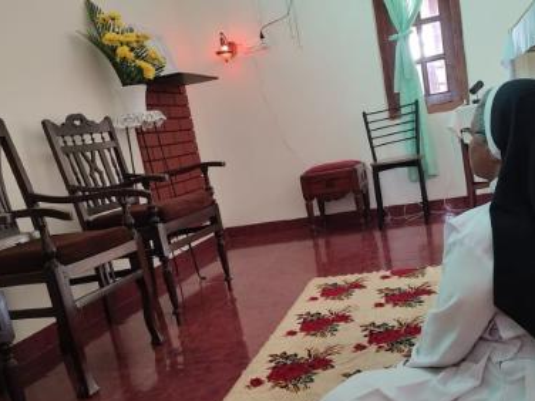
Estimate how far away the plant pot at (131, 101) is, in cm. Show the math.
Edge pixels: (133, 84), (133, 114)
Actual span ≈ 18.4 cm
Apparent span = 114 - 84 = 30 px
Focal length ≈ 550 px
Depth = focal length * actual span / apparent span = 550 * 18.4 / 30 = 337.3 cm
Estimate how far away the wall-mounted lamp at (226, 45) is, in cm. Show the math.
Edge pixels: (218, 36), (237, 53)
Actual span ≈ 21.2 cm
Apparent span = sqrt((237 - 218)^2 + (53 - 36)^2) = 25 px
Depth = focal length * actual span / apparent span = 550 * 21.2 / 25 = 466.4 cm
